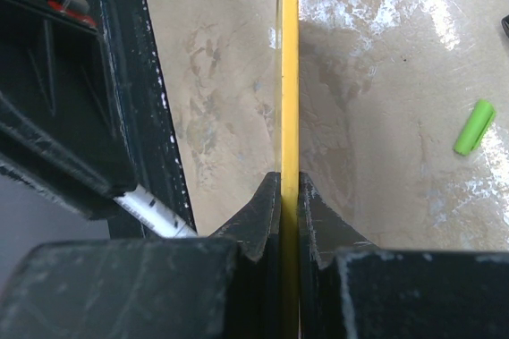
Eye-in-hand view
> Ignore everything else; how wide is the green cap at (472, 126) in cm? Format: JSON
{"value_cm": 1.7}
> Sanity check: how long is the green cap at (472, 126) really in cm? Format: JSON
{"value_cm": 4.2}
